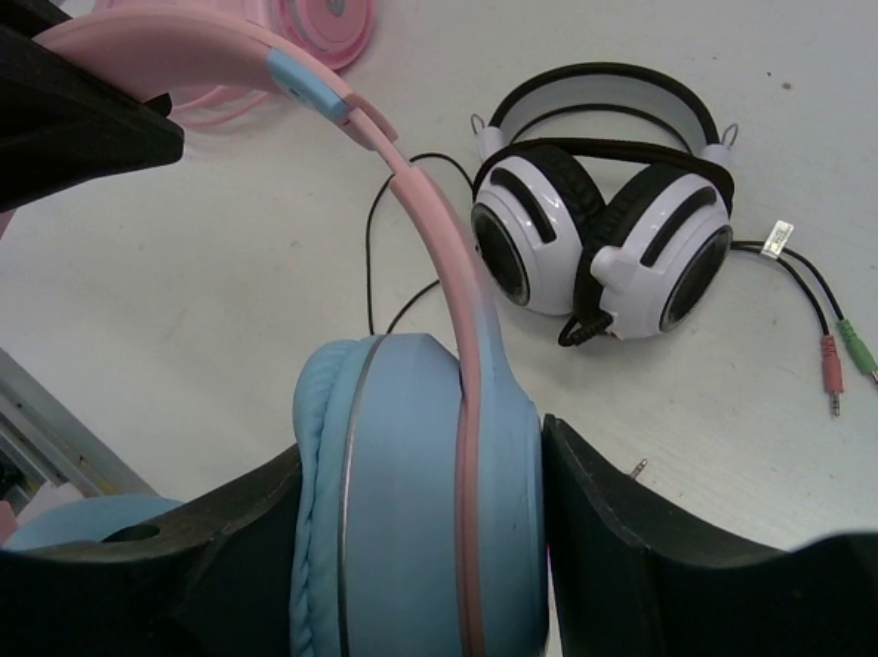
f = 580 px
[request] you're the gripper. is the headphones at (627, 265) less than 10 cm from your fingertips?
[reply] nope
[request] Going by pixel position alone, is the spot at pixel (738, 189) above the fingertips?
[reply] yep
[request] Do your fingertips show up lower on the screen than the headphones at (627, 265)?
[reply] yep
